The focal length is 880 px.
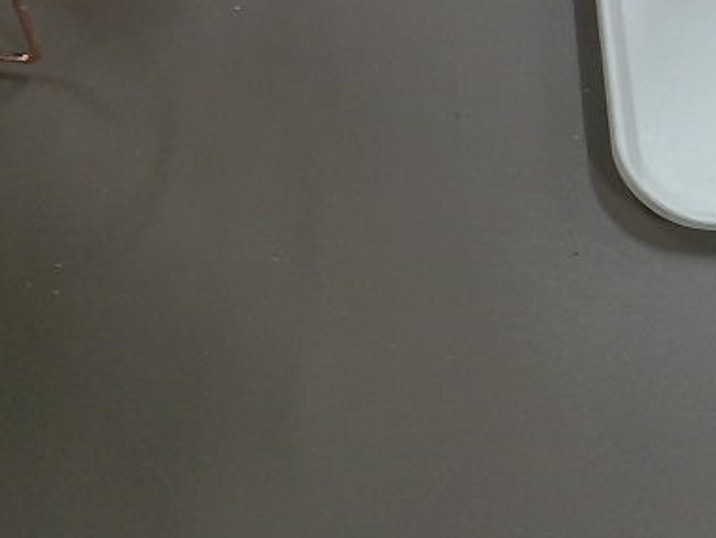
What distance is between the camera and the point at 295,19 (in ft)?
1.178

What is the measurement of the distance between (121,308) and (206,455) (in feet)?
0.192

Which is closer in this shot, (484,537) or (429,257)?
(484,537)

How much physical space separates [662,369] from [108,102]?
22.8 centimetres

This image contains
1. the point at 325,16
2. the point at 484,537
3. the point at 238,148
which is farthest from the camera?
the point at 325,16

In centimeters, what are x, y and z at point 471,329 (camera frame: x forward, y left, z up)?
(31.5, -4.1, -2.2)

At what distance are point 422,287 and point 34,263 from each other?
13.4 centimetres

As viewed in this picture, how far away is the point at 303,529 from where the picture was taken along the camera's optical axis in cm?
28.5

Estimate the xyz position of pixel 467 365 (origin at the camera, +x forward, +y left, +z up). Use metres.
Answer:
(0.310, -0.039, -0.034)

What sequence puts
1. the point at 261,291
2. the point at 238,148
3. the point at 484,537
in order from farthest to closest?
the point at 238,148 > the point at 261,291 > the point at 484,537

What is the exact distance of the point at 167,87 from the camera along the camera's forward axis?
34.1 cm

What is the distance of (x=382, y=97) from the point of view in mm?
349

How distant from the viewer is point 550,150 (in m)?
0.347

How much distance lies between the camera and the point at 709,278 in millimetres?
331

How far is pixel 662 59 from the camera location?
0.367 metres

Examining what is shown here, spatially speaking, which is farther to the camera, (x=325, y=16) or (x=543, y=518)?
(x=325, y=16)

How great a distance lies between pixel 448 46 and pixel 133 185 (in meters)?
0.140

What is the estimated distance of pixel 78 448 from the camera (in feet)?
0.948

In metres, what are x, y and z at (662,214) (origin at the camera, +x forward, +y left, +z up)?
(0.333, -0.118, 0.021)

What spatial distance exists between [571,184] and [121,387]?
182 millimetres

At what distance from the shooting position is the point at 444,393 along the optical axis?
0.305 m

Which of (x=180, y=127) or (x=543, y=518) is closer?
(x=543, y=518)

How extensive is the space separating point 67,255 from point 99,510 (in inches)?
3.41
